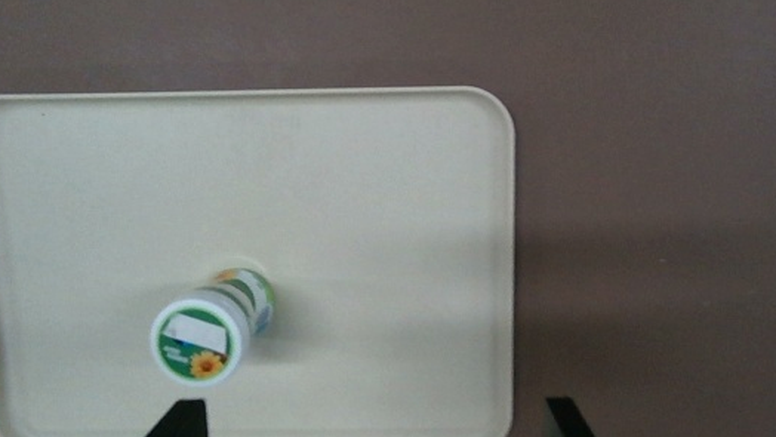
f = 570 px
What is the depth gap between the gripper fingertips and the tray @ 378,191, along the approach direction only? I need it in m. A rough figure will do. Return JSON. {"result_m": 0.25}
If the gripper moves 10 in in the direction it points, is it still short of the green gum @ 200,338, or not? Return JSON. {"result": false}
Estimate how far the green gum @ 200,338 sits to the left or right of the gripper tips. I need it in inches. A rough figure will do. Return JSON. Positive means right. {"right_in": -5}
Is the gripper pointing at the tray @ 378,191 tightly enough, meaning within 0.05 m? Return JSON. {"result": true}
